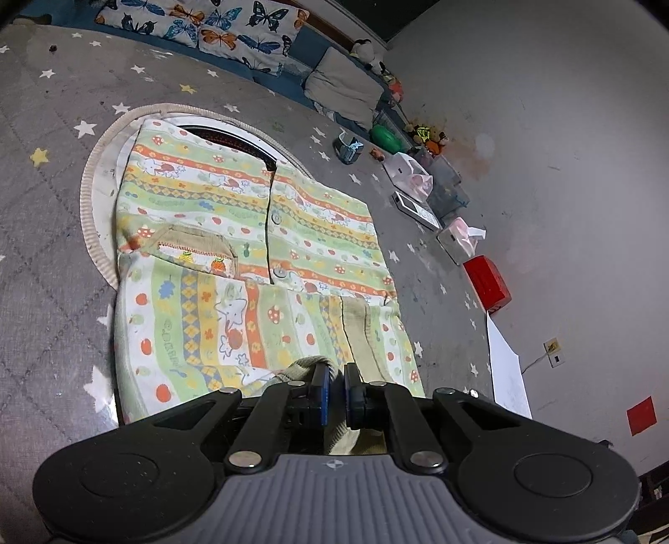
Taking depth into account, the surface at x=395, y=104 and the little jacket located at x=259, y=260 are 2.52 m apart.
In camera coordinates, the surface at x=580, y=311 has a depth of 1.45 m.
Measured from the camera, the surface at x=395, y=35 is 2.29 m away.
